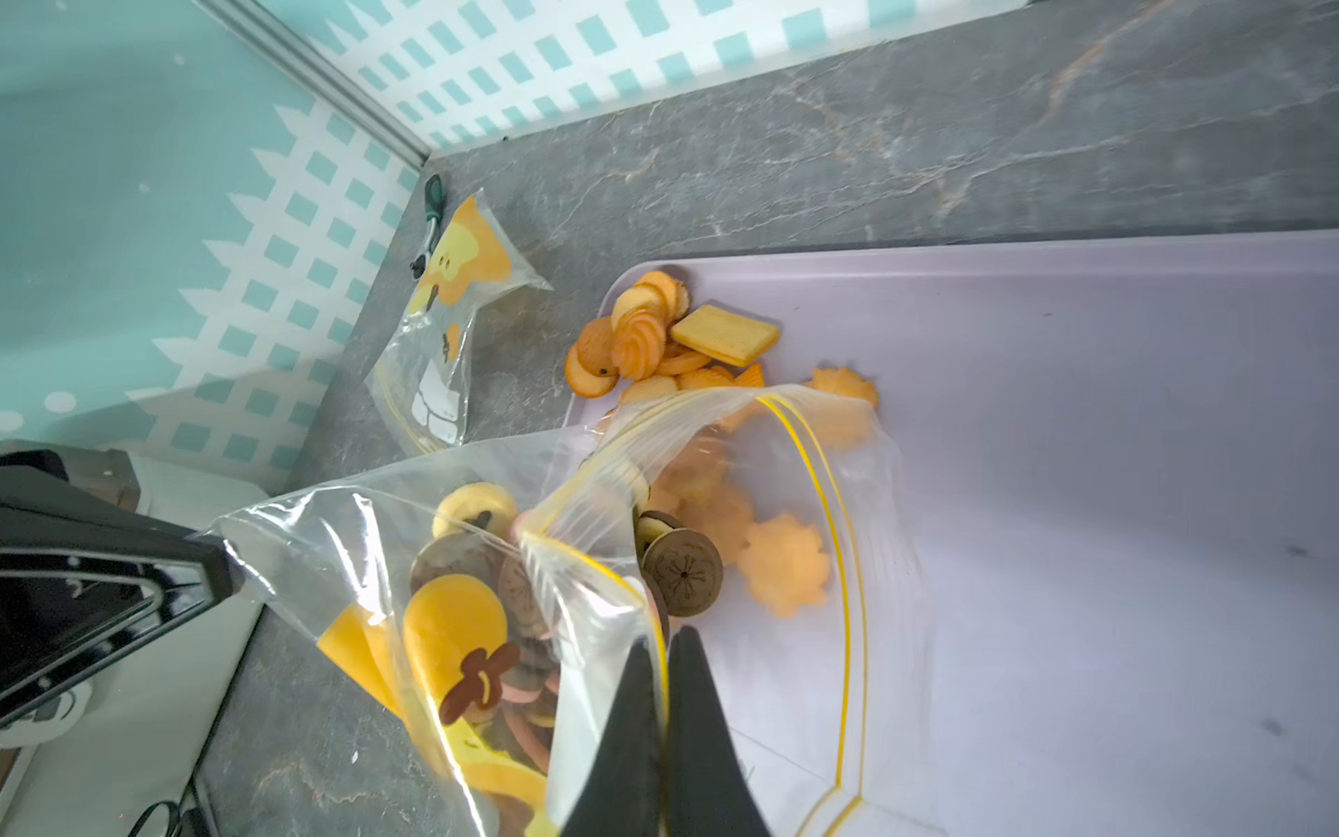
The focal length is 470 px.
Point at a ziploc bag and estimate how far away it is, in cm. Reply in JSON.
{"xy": [476, 268], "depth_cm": 38.0}
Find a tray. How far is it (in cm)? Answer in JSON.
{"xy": [1109, 385], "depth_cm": 18.6}
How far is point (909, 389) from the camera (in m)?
0.226
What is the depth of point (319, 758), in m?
0.387
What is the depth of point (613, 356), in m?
0.297
